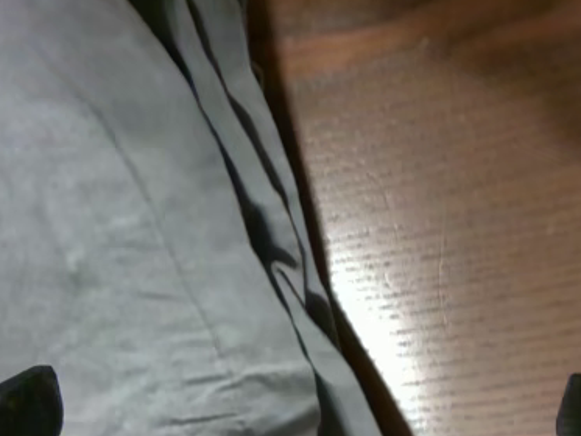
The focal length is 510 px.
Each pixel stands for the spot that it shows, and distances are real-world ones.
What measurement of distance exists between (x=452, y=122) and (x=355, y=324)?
72mm

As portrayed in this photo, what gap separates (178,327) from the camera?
0.594ft

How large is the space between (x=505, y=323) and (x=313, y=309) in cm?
6.2

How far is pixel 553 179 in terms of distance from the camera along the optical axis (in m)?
0.14

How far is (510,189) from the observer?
146 millimetres

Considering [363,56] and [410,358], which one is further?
[410,358]

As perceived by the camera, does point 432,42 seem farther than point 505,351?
No

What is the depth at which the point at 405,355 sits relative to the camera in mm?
169

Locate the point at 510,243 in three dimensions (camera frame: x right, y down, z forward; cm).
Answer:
(6.7, 0.8, 15.1)

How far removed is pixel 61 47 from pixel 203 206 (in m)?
0.06

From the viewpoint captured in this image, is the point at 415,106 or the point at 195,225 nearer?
the point at 415,106

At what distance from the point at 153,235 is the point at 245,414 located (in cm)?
7.5

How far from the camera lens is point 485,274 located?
0.15 m

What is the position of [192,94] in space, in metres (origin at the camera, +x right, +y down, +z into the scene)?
(-0.029, -0.037, 0.154)

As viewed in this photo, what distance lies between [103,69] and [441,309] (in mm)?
130

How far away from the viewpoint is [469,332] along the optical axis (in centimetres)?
16.2

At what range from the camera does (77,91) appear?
0.16m

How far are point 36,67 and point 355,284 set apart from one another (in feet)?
0.40

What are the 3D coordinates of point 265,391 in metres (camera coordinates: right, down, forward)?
(-0.009, 0.063, 0.183)

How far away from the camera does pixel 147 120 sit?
159 mm

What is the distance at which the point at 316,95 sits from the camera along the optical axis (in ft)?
0.48
